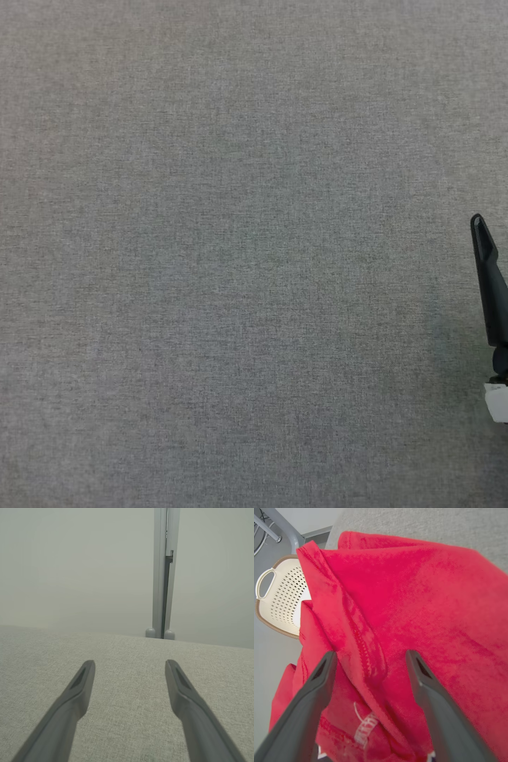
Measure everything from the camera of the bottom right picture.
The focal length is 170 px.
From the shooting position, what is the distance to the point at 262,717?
2.114 feet

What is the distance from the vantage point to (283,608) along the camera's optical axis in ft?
2.045

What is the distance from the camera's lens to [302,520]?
58.1 centimetres

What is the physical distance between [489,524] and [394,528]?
8.4 centimetres

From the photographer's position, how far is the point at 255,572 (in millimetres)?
861

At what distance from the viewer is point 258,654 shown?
0.724 meters

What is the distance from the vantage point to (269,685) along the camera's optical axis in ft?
2.185

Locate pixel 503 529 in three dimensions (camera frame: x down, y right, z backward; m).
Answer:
(-0.082, 0.095, -0.135)

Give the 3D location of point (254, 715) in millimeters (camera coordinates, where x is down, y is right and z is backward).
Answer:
(328, -513, -660)

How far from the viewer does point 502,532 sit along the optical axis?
135mm

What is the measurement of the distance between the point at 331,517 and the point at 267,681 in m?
0.656

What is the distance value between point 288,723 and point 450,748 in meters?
0.055

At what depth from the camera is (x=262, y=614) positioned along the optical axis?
1.875 feet

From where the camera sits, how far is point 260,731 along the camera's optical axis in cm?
63.4

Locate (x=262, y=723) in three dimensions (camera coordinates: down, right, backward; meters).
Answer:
(0.347, -0.462, -0.637)

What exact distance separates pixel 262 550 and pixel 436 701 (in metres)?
1.138
